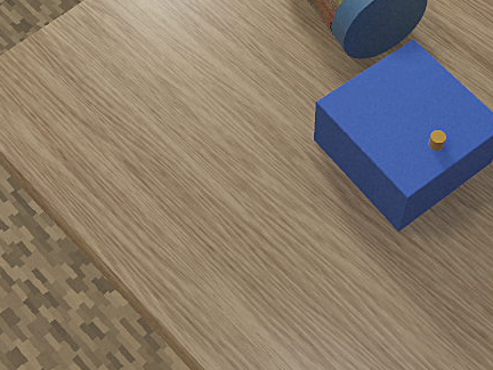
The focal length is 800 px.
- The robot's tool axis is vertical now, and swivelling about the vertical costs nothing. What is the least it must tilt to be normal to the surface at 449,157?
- 1°.
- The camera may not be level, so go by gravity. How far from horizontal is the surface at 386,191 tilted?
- 90°.
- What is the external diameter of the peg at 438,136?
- 0.008 m.
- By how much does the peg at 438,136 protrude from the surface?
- 0.008 m.
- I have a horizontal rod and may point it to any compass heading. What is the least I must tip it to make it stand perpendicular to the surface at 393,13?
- 0°.
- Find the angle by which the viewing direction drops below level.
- 61°.
